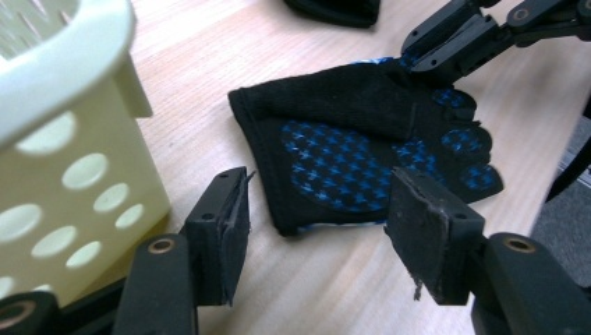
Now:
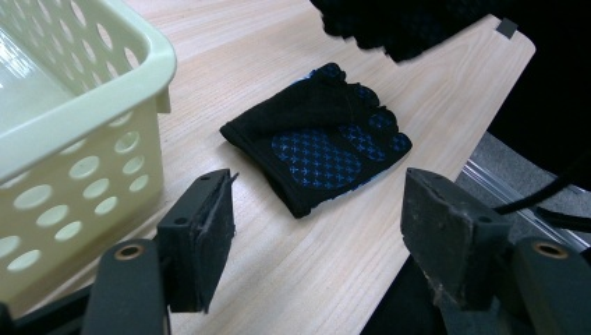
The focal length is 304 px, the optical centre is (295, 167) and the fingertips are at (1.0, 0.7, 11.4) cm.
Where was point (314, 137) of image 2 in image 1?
[348, 137]
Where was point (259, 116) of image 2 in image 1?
[280, 91]
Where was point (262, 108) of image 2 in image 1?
[291, 82]
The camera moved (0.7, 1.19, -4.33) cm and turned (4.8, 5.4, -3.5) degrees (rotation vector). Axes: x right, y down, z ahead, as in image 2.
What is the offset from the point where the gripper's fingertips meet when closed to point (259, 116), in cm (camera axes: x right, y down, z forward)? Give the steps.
Same point in image 1: (280, 91)
Lens distortion: small
Corrected for the turn = (280, 91) rotated by (-4.8, -5.4, 3.5) degrees = (255, 115)
Disparity in x = 255 - 259 = -4 px, too small to triangulate
Estimated depth ≈ 17.4 cm
Right of the camera = (x - centre x) × depth / focal length = (259 - 295) × 17.4 / 304 = -2.1 cm
Down from the camera = (y - centre y) × depth / focal length = (116 - 167) × 17.4 / 304 = -2.9 cm
Offset = (right, down, depth) - fingertips = (-2.1, -2.9, 17.4) - (1.0, 0.7, 11.4) = (-3.1, -3.6, 6.0) cm
If I closed now, would that point be between the fingertips? no
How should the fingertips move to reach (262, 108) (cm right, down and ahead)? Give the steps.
Same point in image 1: (291, 82)
Lens distortion: small
Corrected for the turn = (291, 82) rotated by (-4.8, -5.4, 3.5) degrees = (267, 108)
Disparity in x = 267 - 262 = 5 px, too small to triangulate
Estimated depth ≈ 17.9 cm
Right of the camera = (x - centre x) × depth / focal length = (262 - 295) × 17.9 / 304 = -1.9 cm
Down from the camera = (y - centre y) × depth / focal length = (108 - 167) × 17.9 / 304 = -3.5 cm
Offset = (right, down, depth) - fingertips = (-1.9, -3.5, 17.9) - (1.0, 0.7, 11.4) = (-2.9, -4.2, 6.5) cm
If I closed now, would that point be between the fingertips? no
